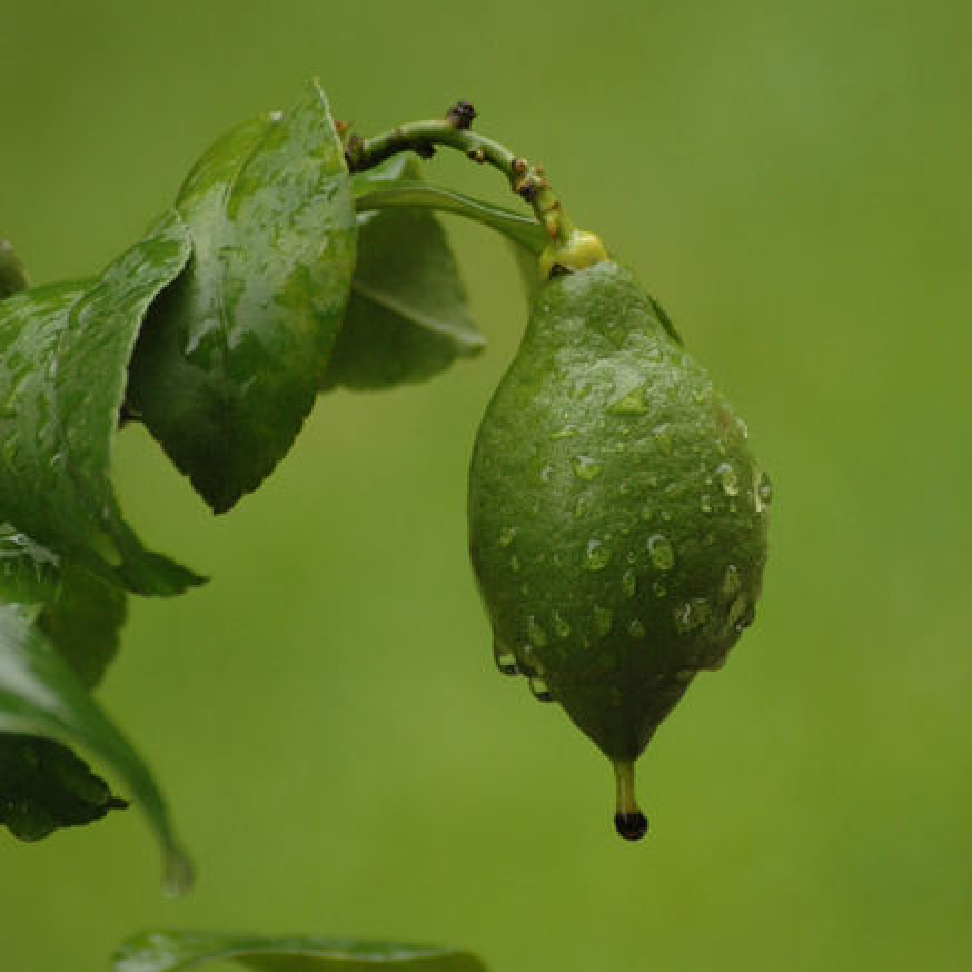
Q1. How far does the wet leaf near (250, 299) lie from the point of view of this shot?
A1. 31.4 cm

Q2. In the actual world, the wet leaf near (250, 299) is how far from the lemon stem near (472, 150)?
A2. 3.8 cm

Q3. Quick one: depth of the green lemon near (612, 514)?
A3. 31.8 cm

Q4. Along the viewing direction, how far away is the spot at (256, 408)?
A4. 31.4 cm

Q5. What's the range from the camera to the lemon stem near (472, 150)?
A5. 33.6 cm

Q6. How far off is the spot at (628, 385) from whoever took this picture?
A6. 32.5 cm

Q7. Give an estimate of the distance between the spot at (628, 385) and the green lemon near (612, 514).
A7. 1.7 cm

